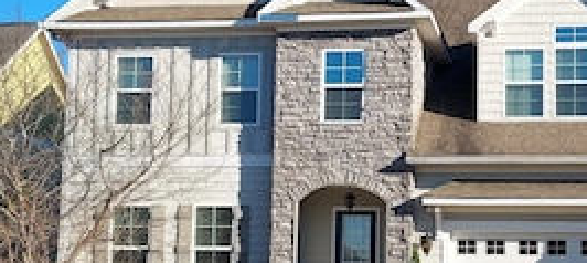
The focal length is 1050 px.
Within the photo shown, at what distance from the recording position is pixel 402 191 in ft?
57.4

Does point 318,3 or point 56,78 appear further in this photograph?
point 56,78

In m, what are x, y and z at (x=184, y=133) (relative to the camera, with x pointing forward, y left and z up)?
(18.85, 1.89, -0.04)

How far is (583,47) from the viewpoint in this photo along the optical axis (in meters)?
18.2

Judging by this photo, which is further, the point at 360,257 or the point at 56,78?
the point at 56,78

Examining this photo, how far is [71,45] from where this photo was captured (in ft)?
65.0

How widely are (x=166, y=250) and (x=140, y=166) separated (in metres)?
1.53

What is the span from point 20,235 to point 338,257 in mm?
6350

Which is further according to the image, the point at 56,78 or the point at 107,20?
the point at 56,78

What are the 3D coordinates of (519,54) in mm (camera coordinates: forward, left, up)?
(18485, -4020, 1383)

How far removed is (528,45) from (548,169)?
239 cm

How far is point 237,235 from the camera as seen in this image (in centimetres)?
1844

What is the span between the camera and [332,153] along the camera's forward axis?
17872mm

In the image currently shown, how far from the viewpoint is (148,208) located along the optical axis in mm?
18888

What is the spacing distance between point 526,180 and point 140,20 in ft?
24.1

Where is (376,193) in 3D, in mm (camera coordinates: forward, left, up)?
(17636, -1391, -1038)

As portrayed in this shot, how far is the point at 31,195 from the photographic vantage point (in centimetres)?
1475

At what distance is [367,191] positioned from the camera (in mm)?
17919

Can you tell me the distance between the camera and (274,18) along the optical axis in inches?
713

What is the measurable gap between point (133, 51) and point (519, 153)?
7.18 metres

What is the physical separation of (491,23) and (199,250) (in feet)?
21.3

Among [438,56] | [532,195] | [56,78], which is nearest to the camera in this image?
[532,195]

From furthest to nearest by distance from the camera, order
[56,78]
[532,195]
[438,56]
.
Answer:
[56,78], [438,56], [532,195]
